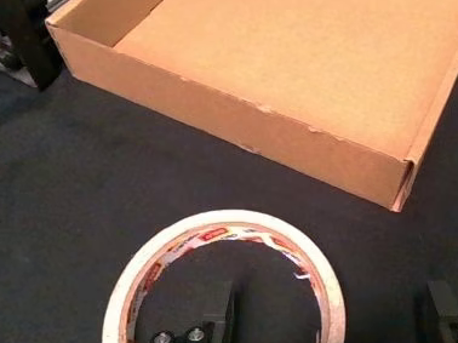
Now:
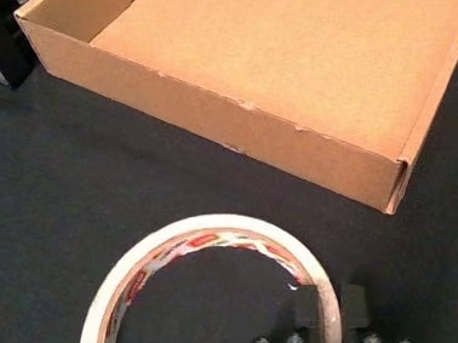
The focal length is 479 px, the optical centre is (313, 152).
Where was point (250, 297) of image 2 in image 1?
[264, 286]
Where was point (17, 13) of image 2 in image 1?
[48, 21]
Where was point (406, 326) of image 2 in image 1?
[408, 317]
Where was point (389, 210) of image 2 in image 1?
[395, 207]
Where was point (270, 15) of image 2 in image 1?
[282, 24]
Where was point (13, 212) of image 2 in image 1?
[42, 206]
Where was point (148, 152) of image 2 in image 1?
[168, 151]
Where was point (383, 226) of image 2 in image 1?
[389, 222]
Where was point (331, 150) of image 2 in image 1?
[341, 150]
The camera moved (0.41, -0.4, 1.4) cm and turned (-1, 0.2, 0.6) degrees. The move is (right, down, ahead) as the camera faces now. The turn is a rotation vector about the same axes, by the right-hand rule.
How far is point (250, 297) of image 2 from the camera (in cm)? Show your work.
Match in image 1: (264, 286)
Lens distortion: small
With the camera's turn undone = (264, 286) rotated by (1, -0.2, -0.6) degrees = (264, 278)
Shift in y = 278 - 297 = -19 px
Pixels from centre = 278 - 152 = 126 px
Depth = (focal length × move down - pixels from centre × move ahead) / shift = (479 × (-0.4) - 126 × 1.4) / (-19) = (-191.6 - 176.4) / (-19) = -368 / (-19) = 19.4 cm
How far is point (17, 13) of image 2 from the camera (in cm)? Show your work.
Match in image 1: (48, 21)
Lens distortion: small
With the camera's turn undone = (48, 21) rotated by (1, -0.2, -0.6) degrees = (43, 15)
Shift in x = 43 - 17 = 26 px
Pixels from centre = 43 - 313 = -270 px
Depth = (focal length × move right - pixels from centre × move ahead) / shift = (479 × 0.41 - (-270) × 1.4) / 26 = (196.39 - (-378)) / 26 = 574.39 / 26 = 22.1 cm
